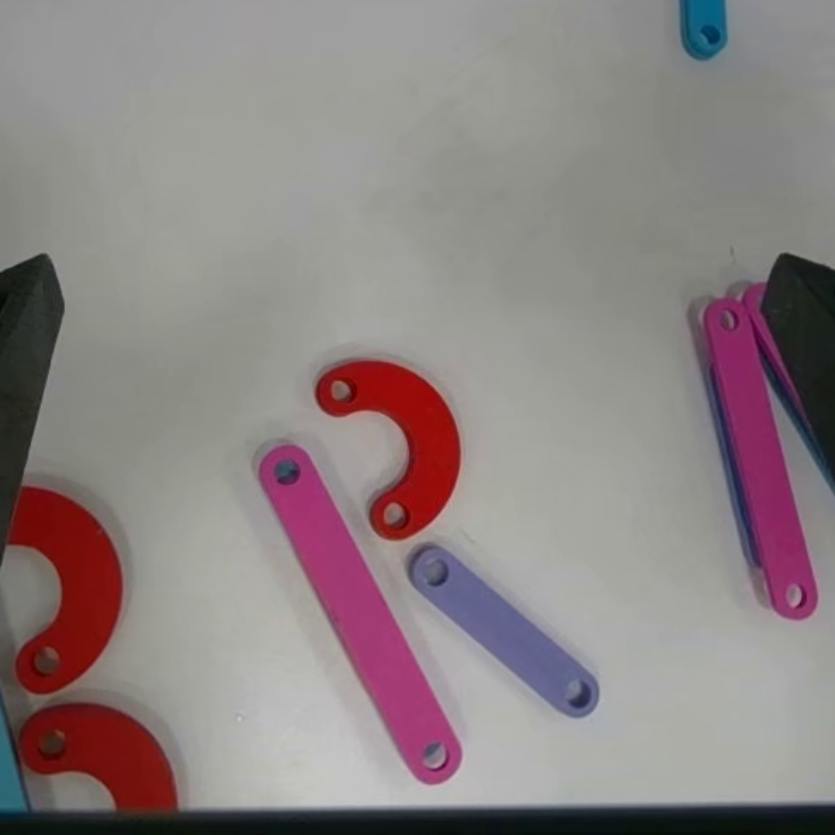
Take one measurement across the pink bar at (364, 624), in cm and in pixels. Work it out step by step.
Actual span ≈ 13.2 cm
Edge pixels: (273, 449), (445, 779)
Span in pixels = √((445 - 273)² + (779 - 449)²) = 372 px
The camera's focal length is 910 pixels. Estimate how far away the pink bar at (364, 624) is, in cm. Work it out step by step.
Distance = focal length · actual span / span in pixels = 910 · 13.2 / 372 = 32.3 cm
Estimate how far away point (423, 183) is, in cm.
37.3
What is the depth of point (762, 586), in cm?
36.4
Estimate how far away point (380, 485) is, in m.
0.344
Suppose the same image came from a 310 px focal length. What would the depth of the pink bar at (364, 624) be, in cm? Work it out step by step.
Distance = focal length · actual span / span in pixels = 310 · 13.2 / 372 = 11.0 cm
